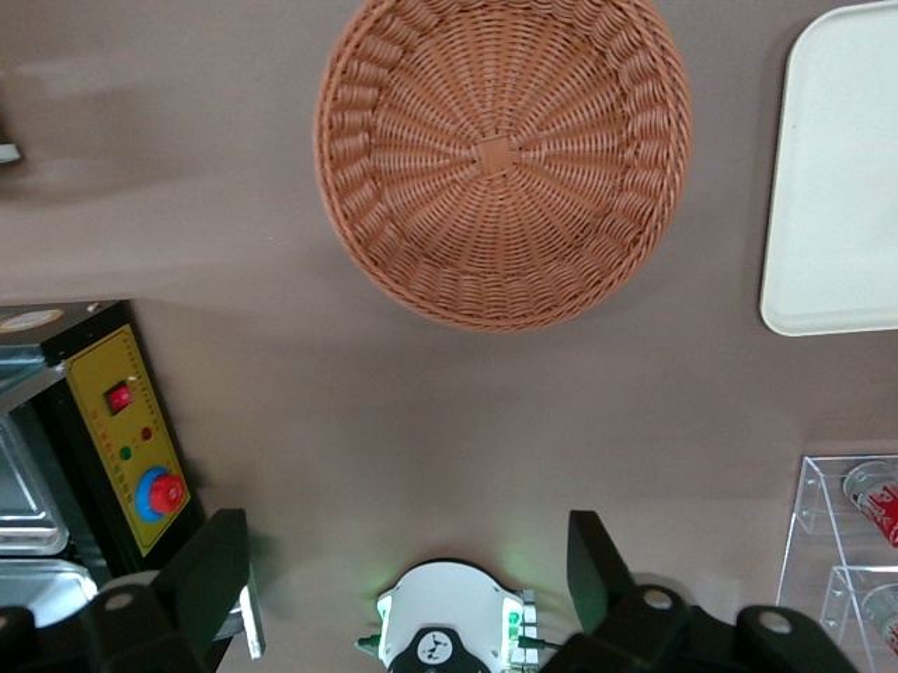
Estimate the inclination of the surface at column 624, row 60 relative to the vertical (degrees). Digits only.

29

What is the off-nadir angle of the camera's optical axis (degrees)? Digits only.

24

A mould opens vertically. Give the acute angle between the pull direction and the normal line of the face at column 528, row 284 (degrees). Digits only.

50

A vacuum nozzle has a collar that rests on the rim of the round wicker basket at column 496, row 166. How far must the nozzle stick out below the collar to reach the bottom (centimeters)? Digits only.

4.7

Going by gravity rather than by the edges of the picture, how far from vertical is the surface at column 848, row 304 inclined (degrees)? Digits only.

90

